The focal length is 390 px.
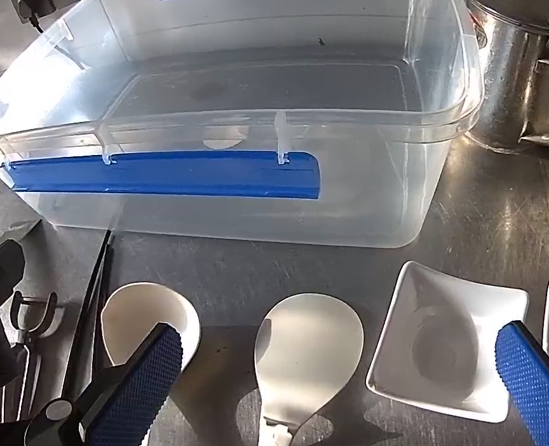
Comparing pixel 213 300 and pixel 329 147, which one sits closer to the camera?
pixel 329 147

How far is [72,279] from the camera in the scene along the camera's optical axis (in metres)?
0.304

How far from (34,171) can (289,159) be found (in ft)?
0.629

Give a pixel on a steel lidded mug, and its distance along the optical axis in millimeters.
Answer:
(523, 72), 230 millimeters

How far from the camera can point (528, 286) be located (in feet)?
0.750

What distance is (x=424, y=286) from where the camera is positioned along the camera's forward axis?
217 millimetres

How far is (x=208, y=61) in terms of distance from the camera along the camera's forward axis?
46.7 cm

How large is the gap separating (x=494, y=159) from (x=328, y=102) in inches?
6.89

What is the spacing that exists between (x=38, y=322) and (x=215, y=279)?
16.8 centimetres

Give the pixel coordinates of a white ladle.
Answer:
(142,326)

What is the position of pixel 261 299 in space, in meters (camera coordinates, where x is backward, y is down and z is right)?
(-0.266, 0.052, -0.010)

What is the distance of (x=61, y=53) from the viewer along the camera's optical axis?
375 mm

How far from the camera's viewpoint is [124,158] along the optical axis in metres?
0.214

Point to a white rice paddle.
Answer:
[297, 371]

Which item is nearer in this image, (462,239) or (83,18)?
(462,239)

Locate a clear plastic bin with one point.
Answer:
[437, 129]

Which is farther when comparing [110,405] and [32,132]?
[32,132]

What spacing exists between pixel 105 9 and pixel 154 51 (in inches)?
3.64

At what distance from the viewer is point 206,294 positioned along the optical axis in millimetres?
276

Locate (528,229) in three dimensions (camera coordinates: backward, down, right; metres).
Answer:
(-0.254, 0.006, 0.193)

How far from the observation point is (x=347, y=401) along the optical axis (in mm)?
213
